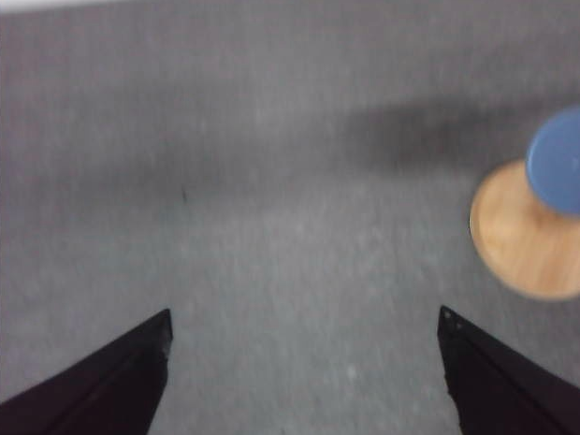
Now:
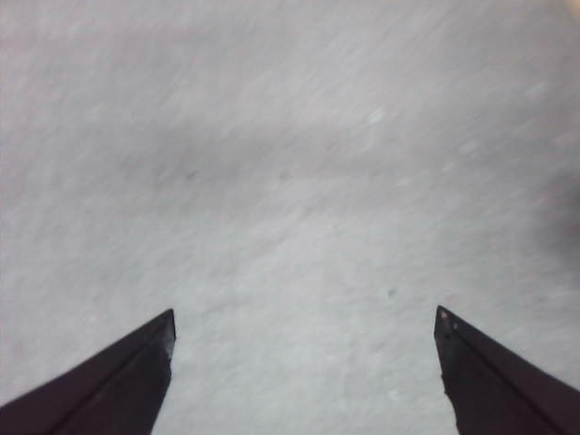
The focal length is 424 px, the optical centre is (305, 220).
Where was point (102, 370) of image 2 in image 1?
on the gripper
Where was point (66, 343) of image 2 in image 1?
out of view
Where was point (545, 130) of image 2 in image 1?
hidden
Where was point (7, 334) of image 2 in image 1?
out of view
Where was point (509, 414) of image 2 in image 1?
on the gripper
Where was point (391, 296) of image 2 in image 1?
out of view
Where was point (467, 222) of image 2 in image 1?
out of view
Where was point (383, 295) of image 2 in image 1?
out of view
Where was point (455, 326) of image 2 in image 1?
on the gripper
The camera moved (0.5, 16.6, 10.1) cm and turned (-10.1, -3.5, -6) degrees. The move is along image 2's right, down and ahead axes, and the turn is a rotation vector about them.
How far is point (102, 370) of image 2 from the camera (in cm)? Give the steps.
In image 1: it moves with the camera, so can't triangulate
Estimated depth: about 8.9 cm
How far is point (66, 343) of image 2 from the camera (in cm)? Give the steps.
In image 1: out of view, so can't triangulate
Estimated depth: about 32.7 cm
